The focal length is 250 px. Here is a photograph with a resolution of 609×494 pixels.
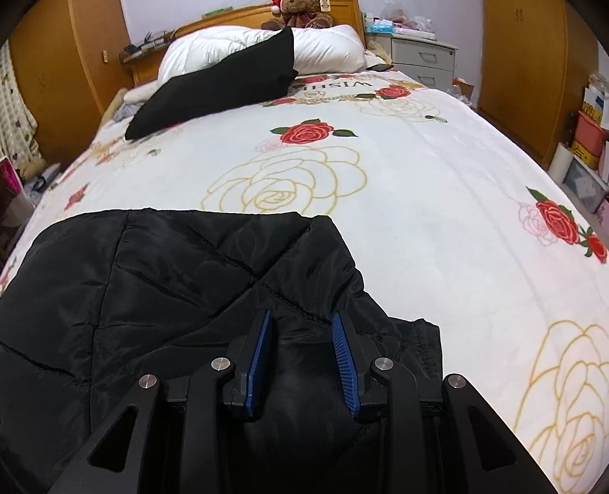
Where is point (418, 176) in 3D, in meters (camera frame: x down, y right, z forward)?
(-0.083, 0.132, 0.256)

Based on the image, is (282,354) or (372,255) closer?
(282,354)

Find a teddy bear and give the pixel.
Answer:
(299,9)

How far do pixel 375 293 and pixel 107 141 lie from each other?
3.826 feet

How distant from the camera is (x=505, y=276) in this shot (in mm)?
154

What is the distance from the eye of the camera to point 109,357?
11.3cm

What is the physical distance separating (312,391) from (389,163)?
26.8 cm

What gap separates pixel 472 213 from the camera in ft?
0.678

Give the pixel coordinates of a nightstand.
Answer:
[418,55]

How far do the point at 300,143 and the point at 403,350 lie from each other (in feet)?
1.036

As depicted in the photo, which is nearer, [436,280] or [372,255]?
[436,280]

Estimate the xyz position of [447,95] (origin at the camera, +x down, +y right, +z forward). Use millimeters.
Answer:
(-418, 386, 487)

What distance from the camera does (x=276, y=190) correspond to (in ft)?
0.873

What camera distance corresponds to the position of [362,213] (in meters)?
0.223

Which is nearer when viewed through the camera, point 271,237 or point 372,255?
point 271,237

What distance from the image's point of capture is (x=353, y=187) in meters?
0.251

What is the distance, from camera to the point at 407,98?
47.8 centimetres

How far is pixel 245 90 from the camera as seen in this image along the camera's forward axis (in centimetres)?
52.5

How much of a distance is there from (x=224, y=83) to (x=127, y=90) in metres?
1.108
